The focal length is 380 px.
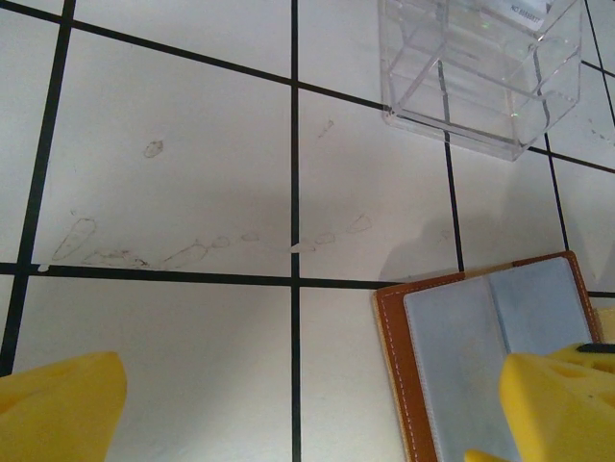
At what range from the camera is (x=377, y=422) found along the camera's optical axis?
0.550 ft

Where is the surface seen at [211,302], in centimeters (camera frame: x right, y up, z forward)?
(-3.7, -2.7, 15.0)

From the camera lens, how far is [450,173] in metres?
0.22

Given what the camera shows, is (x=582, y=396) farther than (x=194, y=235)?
No

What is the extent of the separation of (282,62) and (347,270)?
10.9 cm

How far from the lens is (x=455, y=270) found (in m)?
0.21

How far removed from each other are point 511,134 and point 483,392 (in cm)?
16.8

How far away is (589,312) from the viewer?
244 mm

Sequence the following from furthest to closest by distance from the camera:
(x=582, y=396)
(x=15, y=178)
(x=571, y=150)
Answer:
(x=571, y=150)
(x=15, y=178)
(x=582, y=396)

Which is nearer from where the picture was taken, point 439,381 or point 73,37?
point 73,37

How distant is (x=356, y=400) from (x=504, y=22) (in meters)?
0.23

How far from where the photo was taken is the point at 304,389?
157mm

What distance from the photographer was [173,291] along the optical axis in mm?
145

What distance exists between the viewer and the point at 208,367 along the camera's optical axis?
14.4 centimetres

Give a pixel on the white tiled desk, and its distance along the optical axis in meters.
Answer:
(173, 145), 0.158 meters

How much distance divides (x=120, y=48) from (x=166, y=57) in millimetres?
18

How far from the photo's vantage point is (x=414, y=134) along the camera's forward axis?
0.22 metres

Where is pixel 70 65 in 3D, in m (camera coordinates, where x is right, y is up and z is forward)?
(-0.093, 0.066, 0.148)
